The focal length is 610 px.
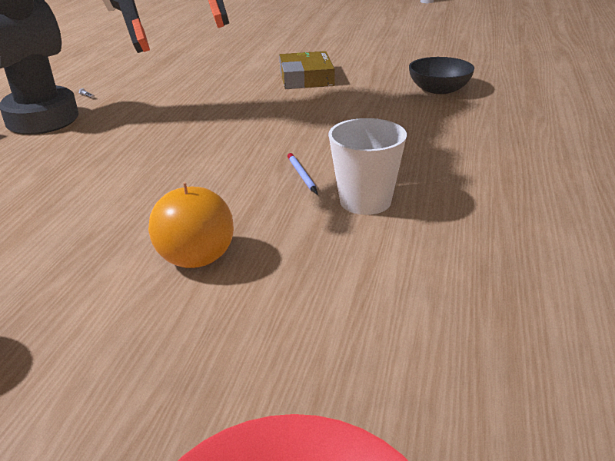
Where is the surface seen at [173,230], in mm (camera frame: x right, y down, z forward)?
(-109, 0, 492)

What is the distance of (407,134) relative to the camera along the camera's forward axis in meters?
0.75

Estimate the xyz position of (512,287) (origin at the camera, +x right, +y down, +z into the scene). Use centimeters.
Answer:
(16.8, 4.7, 49.8)

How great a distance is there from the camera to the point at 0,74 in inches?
38.85

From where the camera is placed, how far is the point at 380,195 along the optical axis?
1.919 feet

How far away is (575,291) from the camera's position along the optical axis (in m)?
0.49

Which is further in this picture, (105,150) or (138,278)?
(105,150)

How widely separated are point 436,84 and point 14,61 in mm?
542

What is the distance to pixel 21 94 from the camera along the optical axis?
30.34 inches

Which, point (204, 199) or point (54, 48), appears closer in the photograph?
point (204, 199)

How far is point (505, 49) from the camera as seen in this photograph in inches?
40.19

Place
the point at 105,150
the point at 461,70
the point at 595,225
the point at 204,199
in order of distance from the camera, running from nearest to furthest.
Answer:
the point at 204,199 → the point at 595,225 → the point at 105,150 → the point at 461,70

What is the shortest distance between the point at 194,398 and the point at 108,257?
19.7 centimetres

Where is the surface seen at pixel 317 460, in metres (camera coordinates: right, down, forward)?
(0.006, 0.135, 0.356)

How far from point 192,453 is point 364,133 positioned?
36.9 cm

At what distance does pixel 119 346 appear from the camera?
1.491ft

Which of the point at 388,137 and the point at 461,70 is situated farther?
the point at 461,70

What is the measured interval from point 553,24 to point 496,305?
0.85 m

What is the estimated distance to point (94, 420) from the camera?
0.40m

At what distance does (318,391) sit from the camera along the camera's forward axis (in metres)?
0.41

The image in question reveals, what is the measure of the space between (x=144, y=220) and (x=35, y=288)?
125 mm

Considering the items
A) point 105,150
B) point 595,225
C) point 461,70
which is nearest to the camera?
point 595,225

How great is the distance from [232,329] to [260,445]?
0.12 metres
